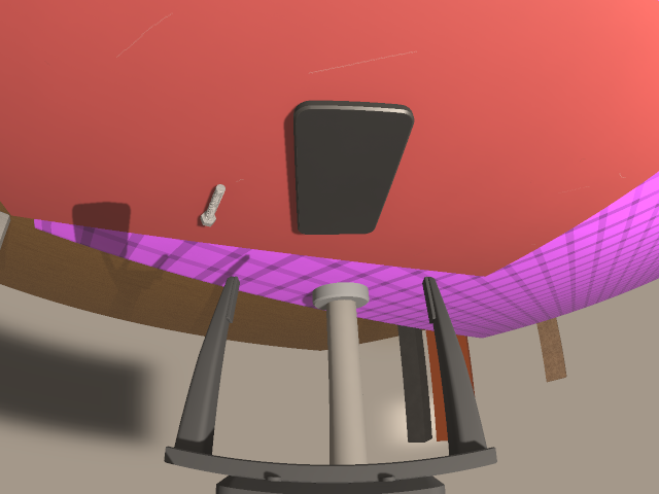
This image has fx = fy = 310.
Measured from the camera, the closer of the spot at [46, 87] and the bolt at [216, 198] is the spot at [46, 87].
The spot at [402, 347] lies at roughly 194 centimeters from the camera.
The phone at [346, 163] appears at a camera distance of 21 centimeters.
